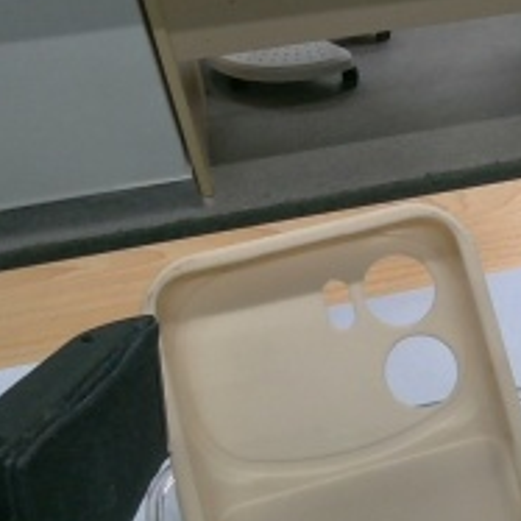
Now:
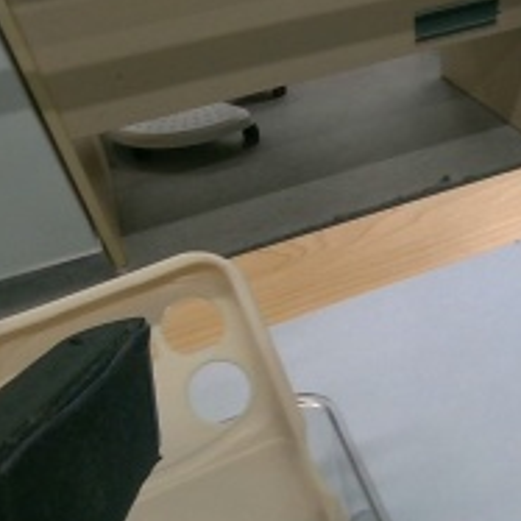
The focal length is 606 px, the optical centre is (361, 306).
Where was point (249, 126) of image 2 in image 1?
[349, 69]
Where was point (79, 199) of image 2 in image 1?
[176, 123]
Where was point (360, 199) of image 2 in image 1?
[455, 158]
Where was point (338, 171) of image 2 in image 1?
[435, 126]
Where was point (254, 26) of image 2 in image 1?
out of view
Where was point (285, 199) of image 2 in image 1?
[377, 149]
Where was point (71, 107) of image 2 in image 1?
[181, 27]
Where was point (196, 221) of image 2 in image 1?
[285, 160]
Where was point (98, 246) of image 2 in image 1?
[189, 173]
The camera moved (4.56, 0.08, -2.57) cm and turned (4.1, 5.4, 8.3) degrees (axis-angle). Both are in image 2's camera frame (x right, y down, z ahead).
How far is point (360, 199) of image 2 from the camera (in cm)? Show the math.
In image 1: (455, 158)
Lens distortion: small
Without the rotation = (455, 158) rotated by (-4.1, -5.4, -8.3) degrees = (378, 197)
Shift in x = 378 - 360 = 18 px
Pixels from centre = 378 - 361 = 17 px
Depth = (focal length * move right - pixels from centre * move ahead) / shift = (606 * 4.56 - 17 * (-2.57)) / 18 = (2763.36 - (-43.69)) / 18 = 2807.05 / 18 = 155.9 cm
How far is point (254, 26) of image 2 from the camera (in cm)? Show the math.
In image 1: out of view, so can't triangulate
Depth ~ 122.3 cm
